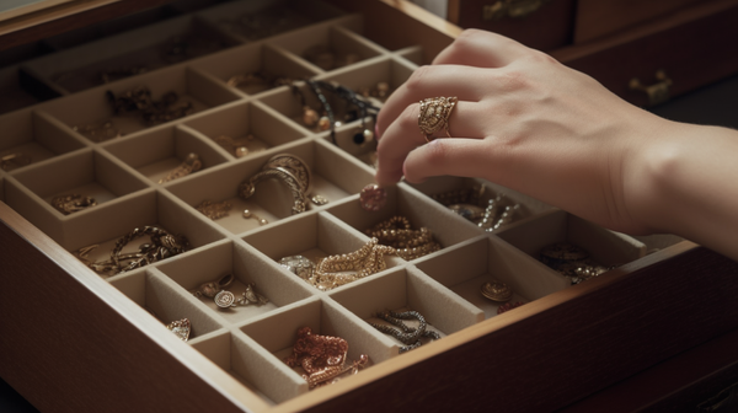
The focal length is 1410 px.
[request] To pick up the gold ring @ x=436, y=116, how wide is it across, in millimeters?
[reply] 23 millimeters.
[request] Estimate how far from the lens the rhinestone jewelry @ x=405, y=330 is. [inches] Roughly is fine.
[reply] 28 inches.
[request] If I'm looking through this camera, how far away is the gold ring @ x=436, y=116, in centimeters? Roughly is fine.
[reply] 73 centimeters.
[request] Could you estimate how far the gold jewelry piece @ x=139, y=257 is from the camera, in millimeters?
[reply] 743 millimeters.
